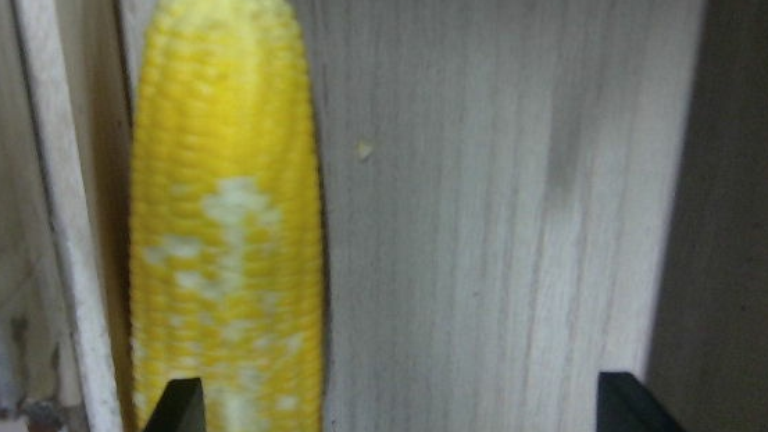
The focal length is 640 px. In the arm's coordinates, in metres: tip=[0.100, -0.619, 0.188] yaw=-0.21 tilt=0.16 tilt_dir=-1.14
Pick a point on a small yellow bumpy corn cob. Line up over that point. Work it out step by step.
Small yellow bumpy corn cob: at (225, 190)
Where the gripper would land: (364, 281)
Gap right in the picture ≈ -0.043 m
Gap up in the picture ≈ 0.041 m
Picture right, in the arm's axes = (cos(yaw), sin(yaw)) = (cos(-0.21), sin(-0.21)) = (0.978, -0.208)
Picture up, in the arm's axes = (-sin(yaw), cos(yaw)) = (0.208, 0.978)
Move = gap right · picture right + gap up · picture up = -0.043 · (0.978, -0.208) + 0.041 · (0.208, 0.978) = (-0.034, 0.049) m
Target = tip + move = (0.100, -0.619) + (-0.034, 0.049) = (0.066, -0.570) m
Distance to move = √((-0.034)² + 0.049²) = 0.060 m
Lined up already (within 0.02 m)? 0.060 ≥ 0.02, so no
